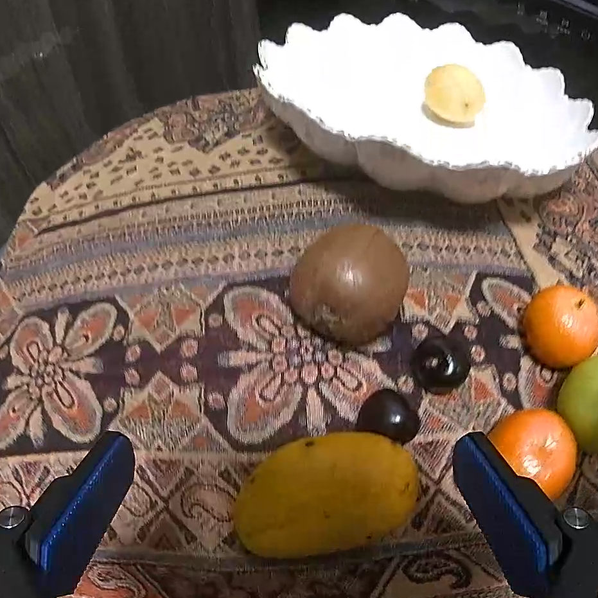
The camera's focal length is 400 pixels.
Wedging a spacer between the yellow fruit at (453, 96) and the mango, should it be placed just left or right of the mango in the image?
right
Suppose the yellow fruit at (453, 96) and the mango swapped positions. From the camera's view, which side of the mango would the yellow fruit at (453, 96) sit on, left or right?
left
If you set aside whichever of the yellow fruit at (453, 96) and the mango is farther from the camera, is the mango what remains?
yes
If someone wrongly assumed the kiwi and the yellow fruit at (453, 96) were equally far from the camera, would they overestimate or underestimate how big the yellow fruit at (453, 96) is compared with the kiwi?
underestimate
